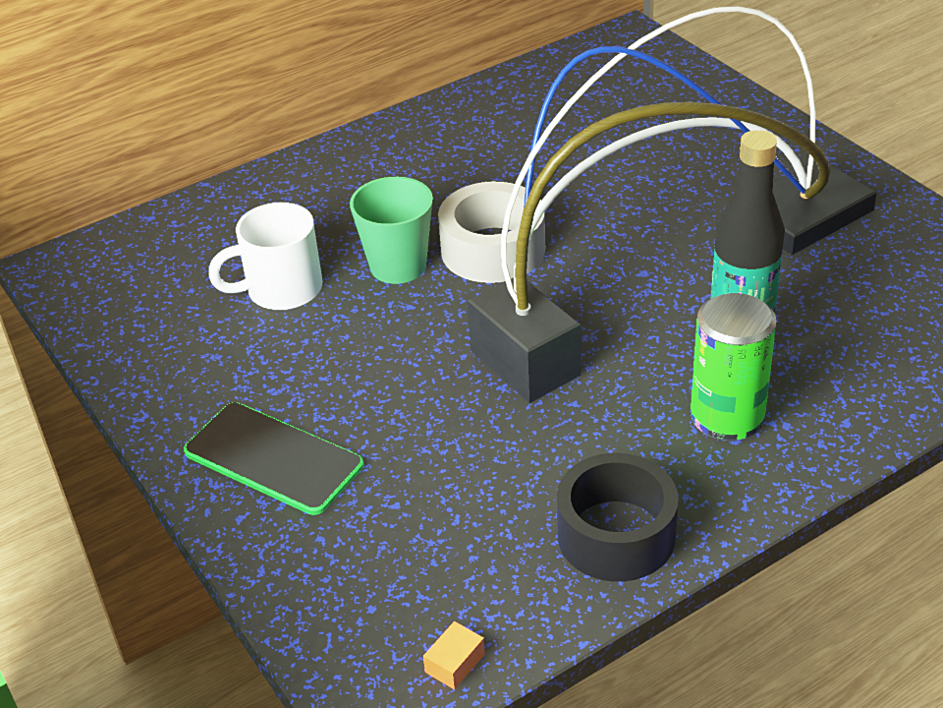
Q1. What is the length of the can at its widest or tallest, whichever is longer?
A1. 0.4 ft

Q2. From the camera, how far is the cup at pixel (394, 242)?
A2. 4.6 ft

Q3. Determine whether the cup at pixel (394, 242) is narrower than 0.3 ft.
A3. yes

Q4. The cup at pixel (394, 242): how long?
A4. 0.4 ft

Q5. Depth check: which is nearer the camera, the roll of tape at pixel (480, 215) or the can?
A5. the can

